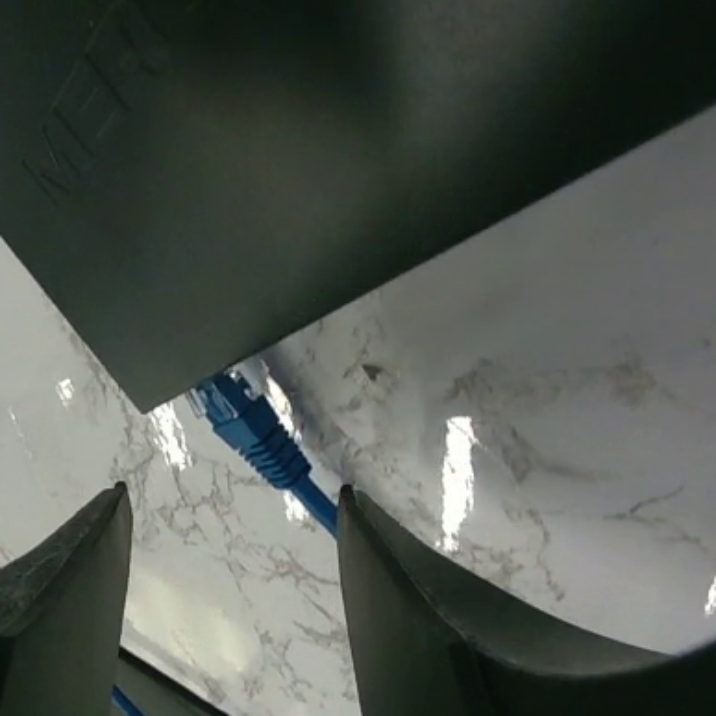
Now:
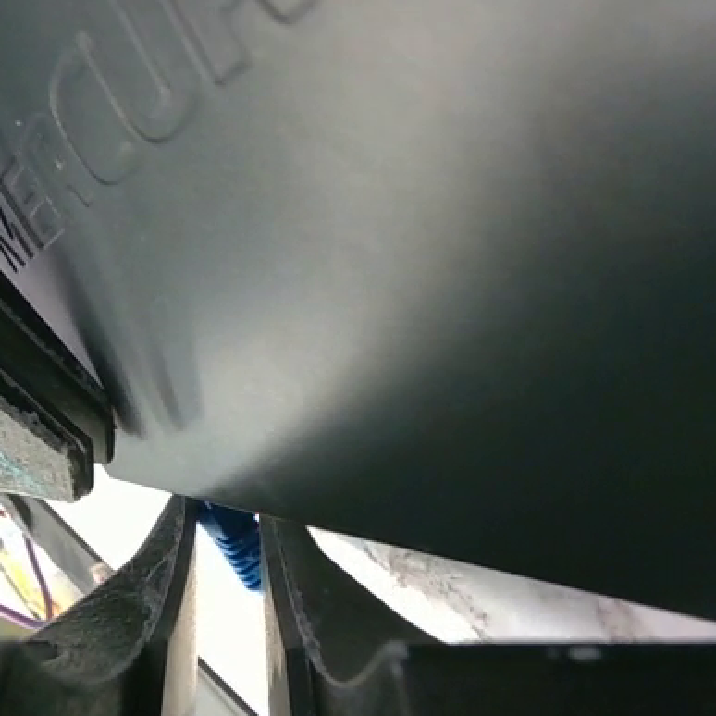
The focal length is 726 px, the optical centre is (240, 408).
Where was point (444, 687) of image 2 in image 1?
on the gripper
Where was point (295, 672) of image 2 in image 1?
on the gripper
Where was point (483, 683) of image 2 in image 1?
on the gripper
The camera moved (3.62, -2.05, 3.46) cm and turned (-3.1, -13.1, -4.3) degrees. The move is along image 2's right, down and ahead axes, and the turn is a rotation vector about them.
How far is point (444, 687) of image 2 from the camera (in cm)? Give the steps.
Same point in image 1: it moves with the camera, so can't triangulate
Depth ≈ 3.2 cm
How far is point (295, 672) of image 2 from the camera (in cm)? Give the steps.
Same point in image 1: it moves with the camera, so can't triangulate
Depth ≈ 6.5 cm
